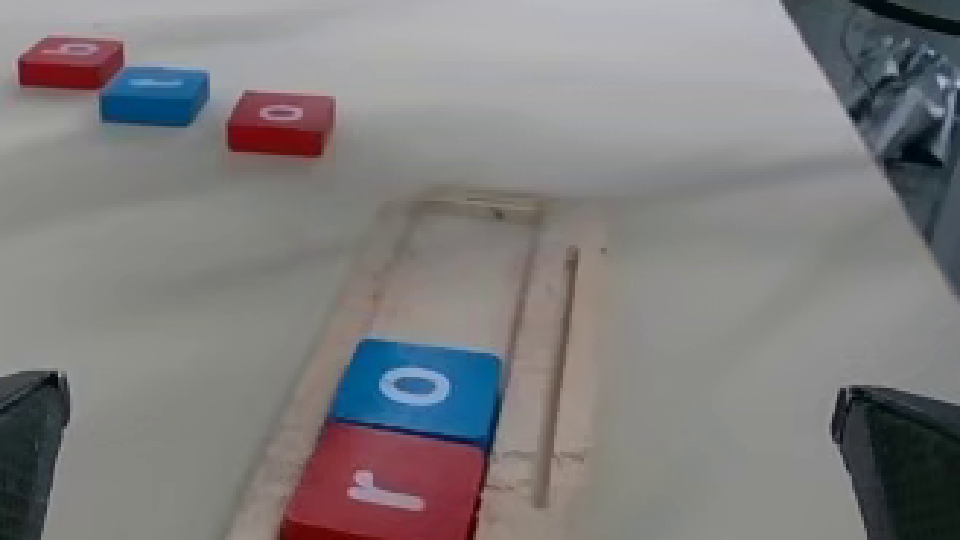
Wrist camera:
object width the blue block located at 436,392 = 2.9 cm
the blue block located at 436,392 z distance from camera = 21.4 cm
